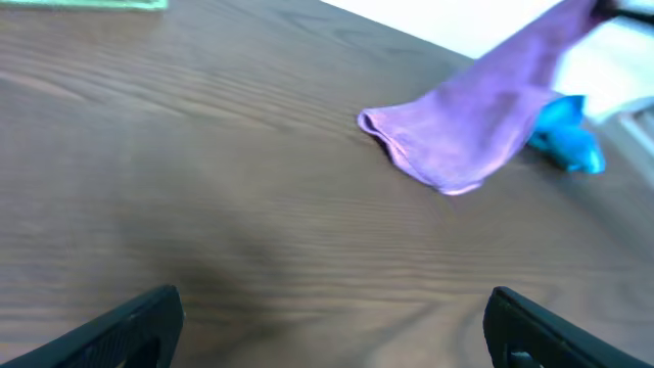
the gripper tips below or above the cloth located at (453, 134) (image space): below
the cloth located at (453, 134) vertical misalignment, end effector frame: down 53 mm
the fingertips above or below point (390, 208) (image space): below
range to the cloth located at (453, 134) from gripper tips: 365 mm
